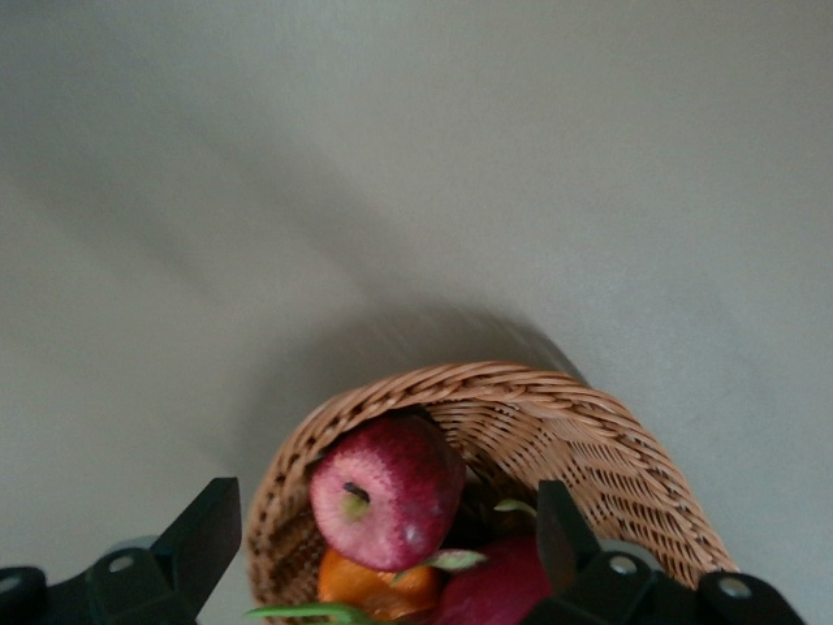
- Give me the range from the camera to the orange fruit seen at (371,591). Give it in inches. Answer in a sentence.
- The distance from the camera to the orange fruit seen at (371,591) is 10.5 in.
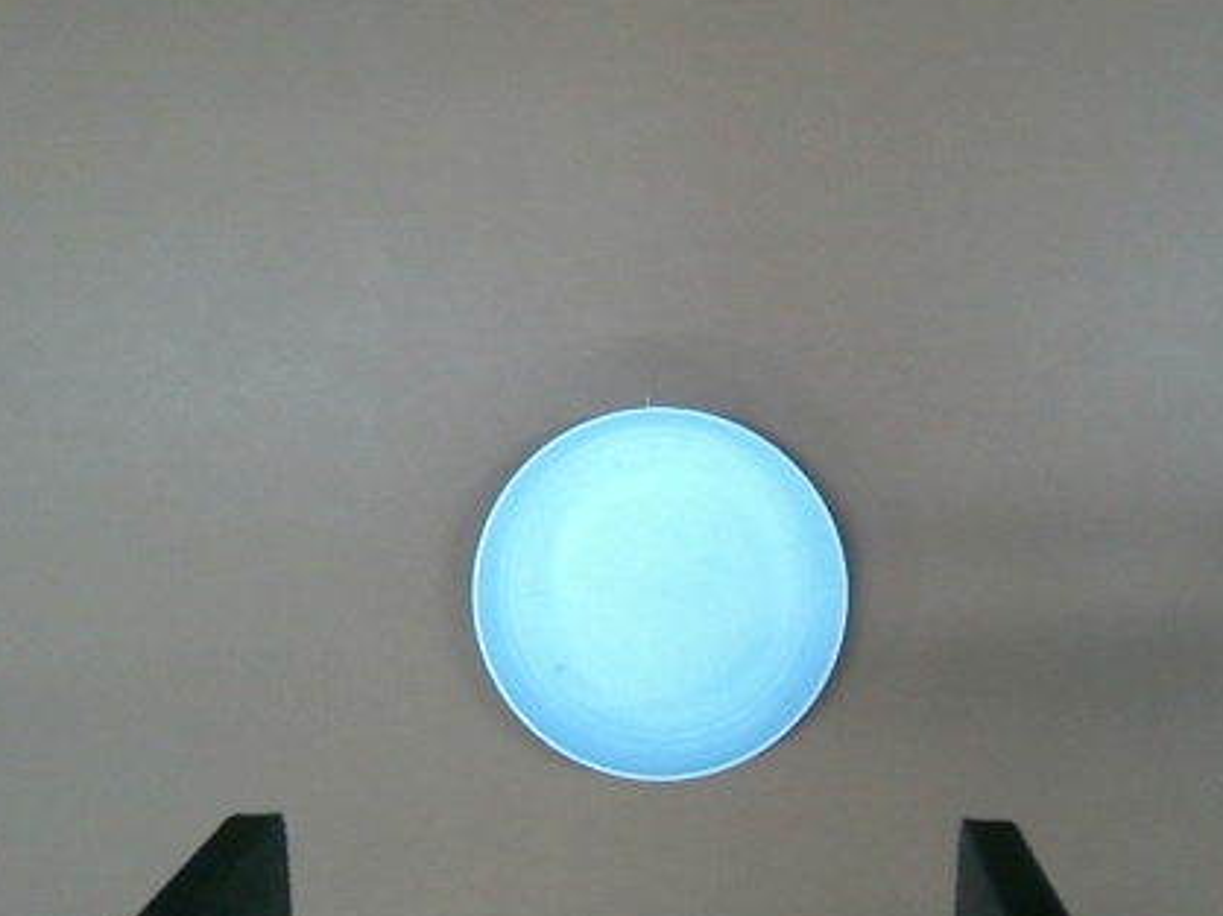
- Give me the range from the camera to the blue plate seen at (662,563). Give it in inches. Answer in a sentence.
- The distance from the camera to the blue plate seen at (662,563) is 24.4 in.
